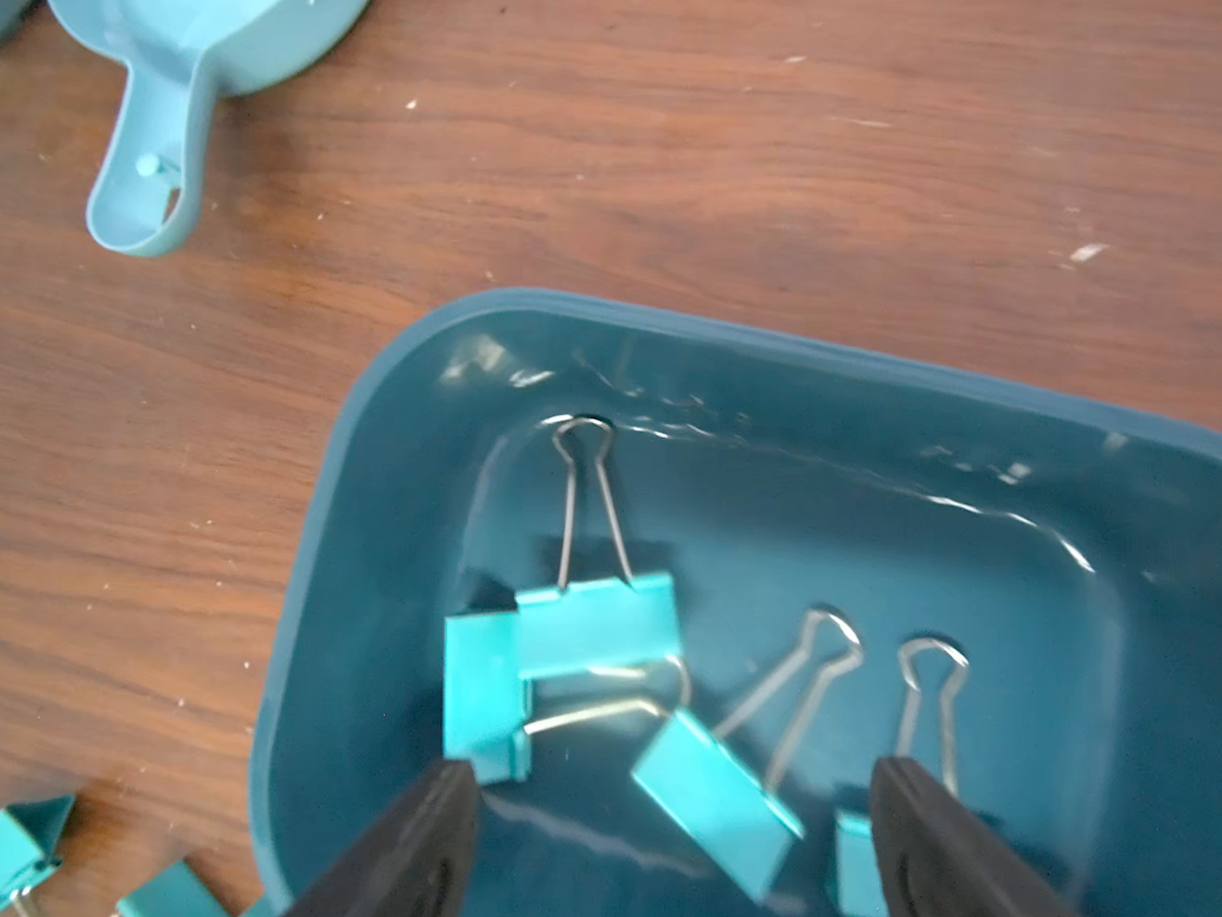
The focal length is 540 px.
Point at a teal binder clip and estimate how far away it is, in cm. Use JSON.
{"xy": [708, 790], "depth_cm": 17.2}
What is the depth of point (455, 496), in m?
0.195
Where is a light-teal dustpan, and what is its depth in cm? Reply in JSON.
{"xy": [173, 62], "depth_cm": 22.4}
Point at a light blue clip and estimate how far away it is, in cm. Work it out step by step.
Location: (606, 623)
Endpoints: (567, 419), (602, 666)
Span in the image = √((602 − 567)² + (666 − 419)²) = 249 px
True span ≈ 8.3 cm
Distance from the camera = focal length × true span ÷ span in the image = 540 × 8.3 ÷ 249 = 18.0 cm
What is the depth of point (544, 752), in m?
0.190
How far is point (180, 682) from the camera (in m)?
0.209
